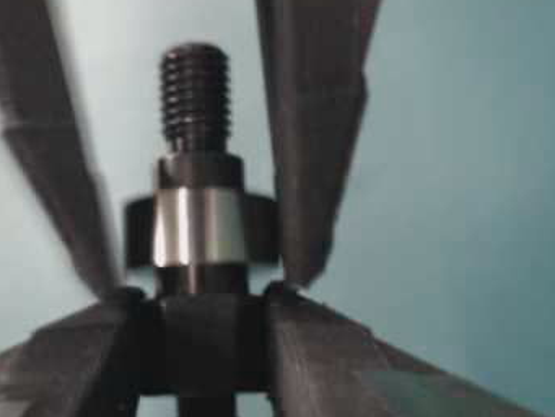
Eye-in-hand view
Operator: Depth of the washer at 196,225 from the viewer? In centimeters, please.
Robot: Roughly 15.0 centimeters from the viewpoint.
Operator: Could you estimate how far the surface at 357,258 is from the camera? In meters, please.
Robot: Estimated at 0.288 meters.
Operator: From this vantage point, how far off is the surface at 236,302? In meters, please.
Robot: Maybe 0.147 meters.
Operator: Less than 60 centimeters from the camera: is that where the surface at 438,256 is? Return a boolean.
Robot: True
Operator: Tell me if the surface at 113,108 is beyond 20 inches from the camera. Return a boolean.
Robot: False
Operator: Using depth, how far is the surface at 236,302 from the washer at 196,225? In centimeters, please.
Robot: About 1.2 centimeters, straight-line.
